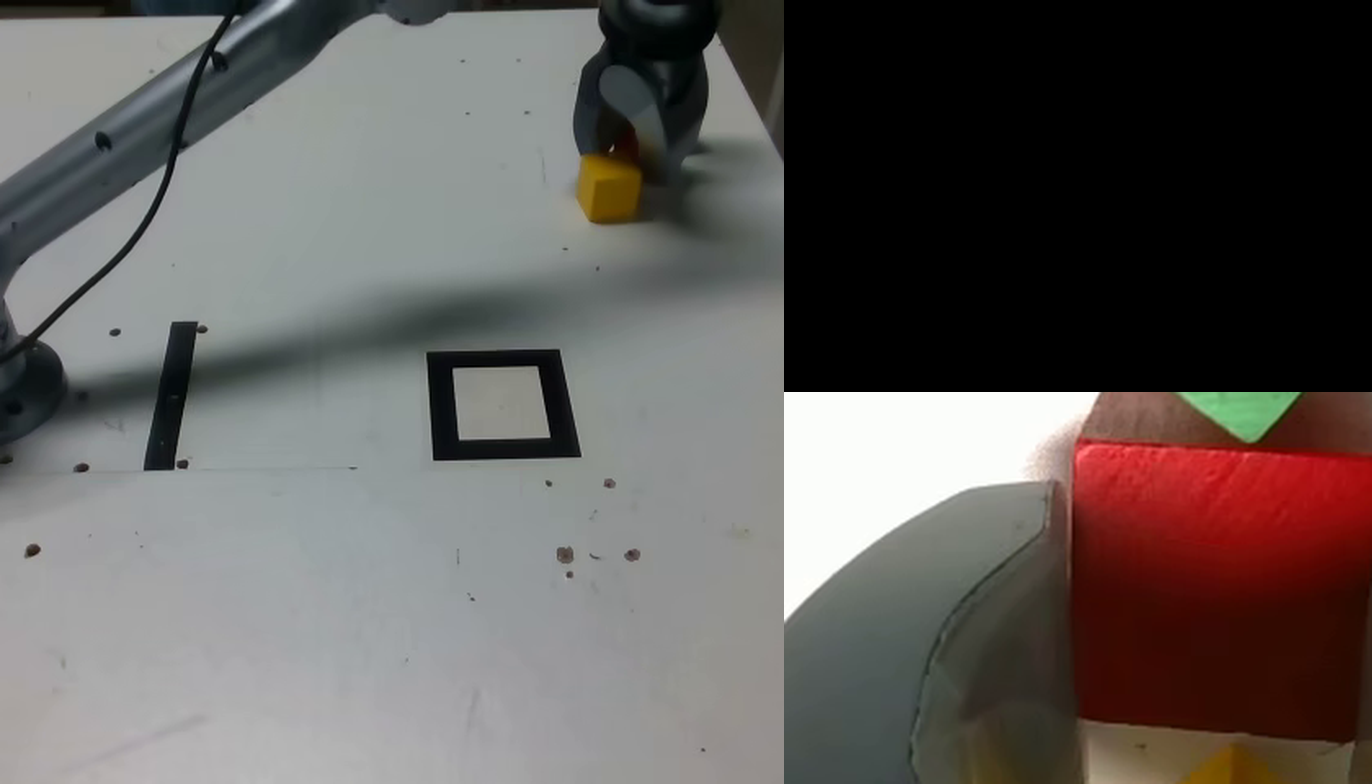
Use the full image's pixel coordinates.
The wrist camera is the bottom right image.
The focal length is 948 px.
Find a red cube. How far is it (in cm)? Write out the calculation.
Position in the image: (1232, 581)
Edge pixels: (1223, 730), (1240, 440)
Span in pixels = sqrt((1240 - 1223)**2 + (730 - 440)**2) = 290 px
Actual span ~ 3.8 cm
Distance = focal length * actual span / span in pixels = 948 * 3.8 / 290 = 12.4 cm
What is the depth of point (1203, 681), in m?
0.12
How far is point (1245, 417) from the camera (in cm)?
11.4
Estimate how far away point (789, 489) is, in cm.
17.0
